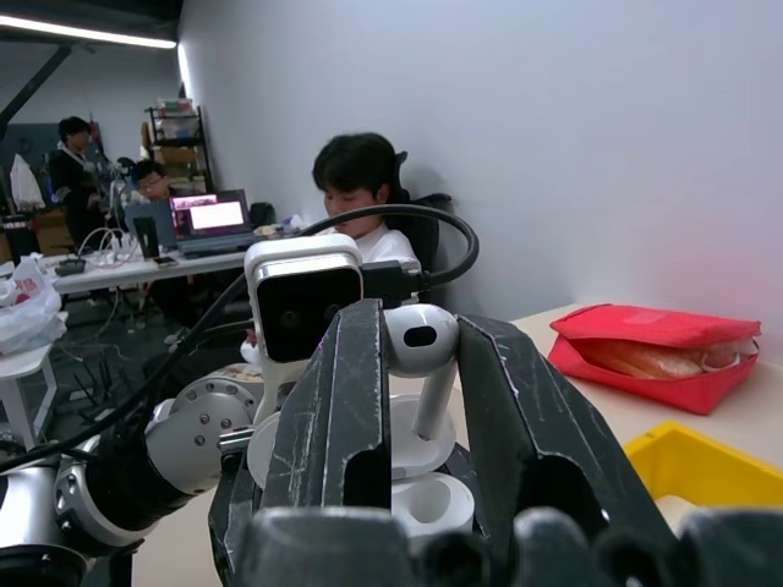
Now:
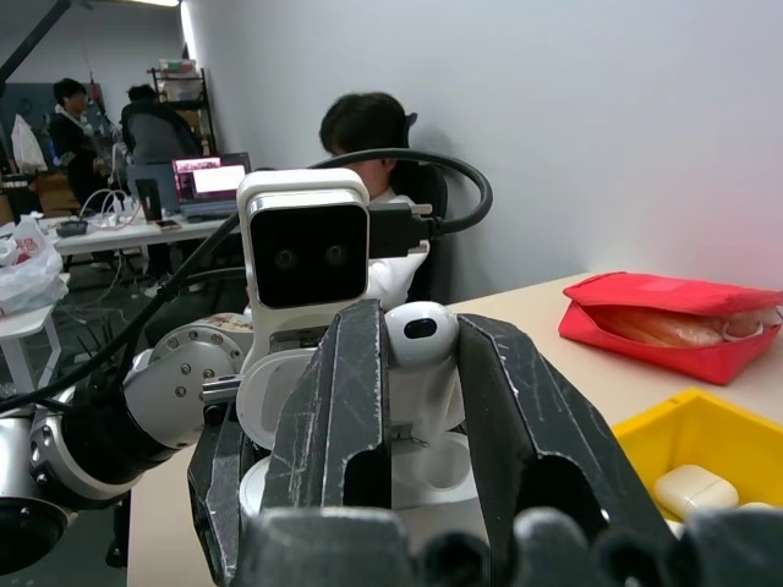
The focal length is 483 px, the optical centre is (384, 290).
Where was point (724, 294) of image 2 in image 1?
[701, 326]
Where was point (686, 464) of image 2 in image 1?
[667, 494]
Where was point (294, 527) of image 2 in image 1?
on the gripper
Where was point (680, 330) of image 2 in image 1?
[661, 362]
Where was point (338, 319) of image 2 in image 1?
on the gripper
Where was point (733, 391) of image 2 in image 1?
[711, 422]
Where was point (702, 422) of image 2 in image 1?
[679, 454]
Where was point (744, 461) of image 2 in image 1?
[718, 492]
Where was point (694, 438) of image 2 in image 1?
[672, 470]
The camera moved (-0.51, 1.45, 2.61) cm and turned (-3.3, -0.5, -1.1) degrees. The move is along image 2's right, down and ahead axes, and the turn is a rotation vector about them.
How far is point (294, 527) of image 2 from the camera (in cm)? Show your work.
Same point in image 1: it moves with the camera, so can't triangulate
Estimated depth ≈ 4.6 cm
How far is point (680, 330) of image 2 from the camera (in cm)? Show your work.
Same point in image 1: (661, 362)
Lens distortion: small
Without the rotation = (661, 362) rotated by (3.3, 0.5, 1.1) degrees = (663, 339)
Disparity in x = 663 − 680 = -17 px
Pixels from centre = 663 − 384 = 279 px
Depth = (focal length × move right − pixels from centre × move ahead) / disparity = (483 × (-0.51) − 279 × 2.61) / (-17) = (-246.33 − 728.19) / (-17) = -974.52 / (-17) = 57.3 cm
